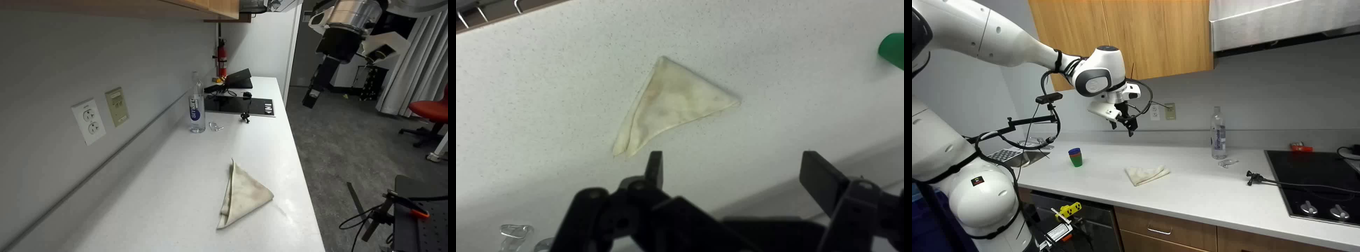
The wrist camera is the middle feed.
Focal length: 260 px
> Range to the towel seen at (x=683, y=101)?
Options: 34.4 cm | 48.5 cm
48.5 cm
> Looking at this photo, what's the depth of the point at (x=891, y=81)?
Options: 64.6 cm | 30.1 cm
64.6 cm
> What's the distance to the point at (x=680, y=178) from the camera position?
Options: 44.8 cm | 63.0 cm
63.0 cm
